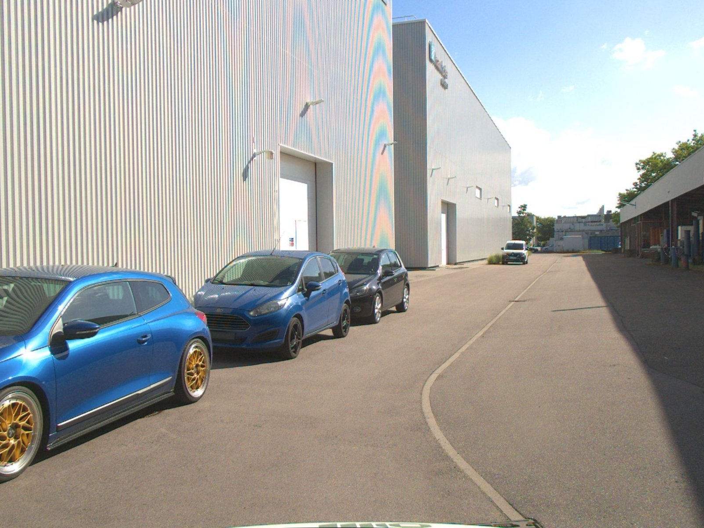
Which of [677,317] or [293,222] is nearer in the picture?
[677,317]

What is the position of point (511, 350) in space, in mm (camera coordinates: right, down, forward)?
(2380, 1230, 10626)

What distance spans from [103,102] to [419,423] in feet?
31.8

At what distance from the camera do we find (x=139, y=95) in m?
14.5

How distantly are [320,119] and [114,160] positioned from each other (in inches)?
478

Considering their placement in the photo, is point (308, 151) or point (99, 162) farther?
point (308, 151)

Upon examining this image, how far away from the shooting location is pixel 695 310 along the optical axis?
1468cm

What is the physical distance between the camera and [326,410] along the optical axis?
704 centimetres

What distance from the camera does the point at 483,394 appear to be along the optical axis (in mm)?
7664

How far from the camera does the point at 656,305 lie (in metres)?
16.3

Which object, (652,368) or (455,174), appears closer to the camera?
(652,368)

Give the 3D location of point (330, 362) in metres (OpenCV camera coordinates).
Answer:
(-0.30, 1.28, 9.74)

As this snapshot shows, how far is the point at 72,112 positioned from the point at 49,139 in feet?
2.63

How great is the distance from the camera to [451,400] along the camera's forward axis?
7.51 m

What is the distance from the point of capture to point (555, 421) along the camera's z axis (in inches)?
251

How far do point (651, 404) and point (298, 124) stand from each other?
1782 cm

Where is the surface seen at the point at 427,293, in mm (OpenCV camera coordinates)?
(2439, 916, 23163)

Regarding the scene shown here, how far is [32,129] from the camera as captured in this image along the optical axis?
1159 centimetres

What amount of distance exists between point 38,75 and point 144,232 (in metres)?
3.89

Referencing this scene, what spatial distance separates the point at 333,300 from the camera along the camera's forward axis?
11709 mm

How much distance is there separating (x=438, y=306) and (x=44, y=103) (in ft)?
34.5

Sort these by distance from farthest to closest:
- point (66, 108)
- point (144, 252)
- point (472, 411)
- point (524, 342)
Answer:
point (144, 252) → point (66, 108) → point (524, 342) → point (472, 411)

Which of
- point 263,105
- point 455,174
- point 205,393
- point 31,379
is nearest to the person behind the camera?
point 31,379
